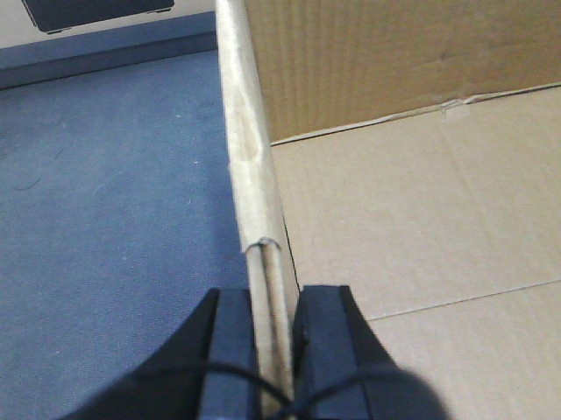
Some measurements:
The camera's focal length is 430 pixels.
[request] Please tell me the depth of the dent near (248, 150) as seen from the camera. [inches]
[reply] approx. 4.2 inches
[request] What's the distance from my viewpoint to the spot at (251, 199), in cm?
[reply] approx. 9.9 centimeters
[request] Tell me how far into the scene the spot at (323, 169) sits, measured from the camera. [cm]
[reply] approx. 32.6 centimeters
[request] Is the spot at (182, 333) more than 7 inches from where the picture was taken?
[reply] no
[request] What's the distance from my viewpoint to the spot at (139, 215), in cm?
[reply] approx. 59.8 centimeters
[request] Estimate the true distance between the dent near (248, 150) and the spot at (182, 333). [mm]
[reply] approx. 44 millimeters
